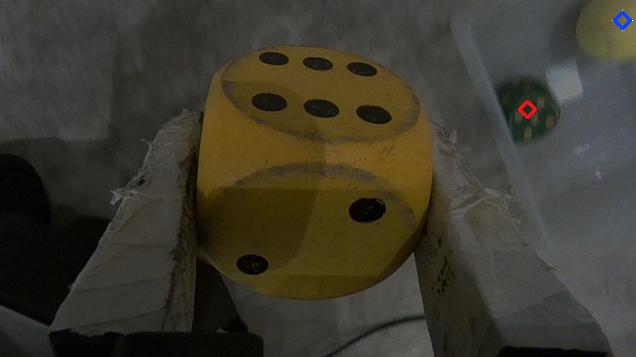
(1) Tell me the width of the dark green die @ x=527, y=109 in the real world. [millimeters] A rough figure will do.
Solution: Roughly 48 millimetres
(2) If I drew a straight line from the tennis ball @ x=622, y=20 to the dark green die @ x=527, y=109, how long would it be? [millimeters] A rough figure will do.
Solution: Roughly 101 millimetres
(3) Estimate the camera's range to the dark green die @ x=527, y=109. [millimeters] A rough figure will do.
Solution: Roughly 408 millimetres
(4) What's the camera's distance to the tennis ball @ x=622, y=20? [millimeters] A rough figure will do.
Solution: Roughly 372 millimetres
